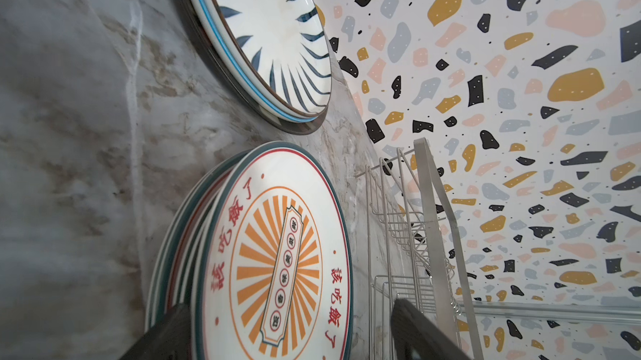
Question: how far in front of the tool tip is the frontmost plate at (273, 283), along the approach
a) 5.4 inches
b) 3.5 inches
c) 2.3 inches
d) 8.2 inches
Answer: c

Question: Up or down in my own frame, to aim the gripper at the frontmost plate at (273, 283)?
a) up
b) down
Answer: b

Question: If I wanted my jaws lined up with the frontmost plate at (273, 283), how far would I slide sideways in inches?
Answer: Left 0.4 inches.

